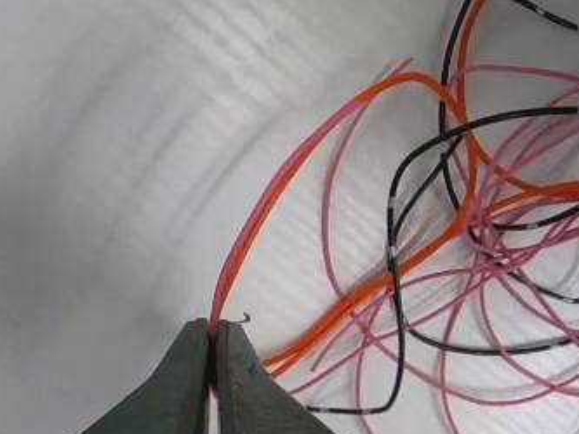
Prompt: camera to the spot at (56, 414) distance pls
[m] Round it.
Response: 0.17 meters

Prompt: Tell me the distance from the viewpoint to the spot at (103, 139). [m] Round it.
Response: 0.16 meters

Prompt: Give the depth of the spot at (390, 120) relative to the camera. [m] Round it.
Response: 0.18 meters

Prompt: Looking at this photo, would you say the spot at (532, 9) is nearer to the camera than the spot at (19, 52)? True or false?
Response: false

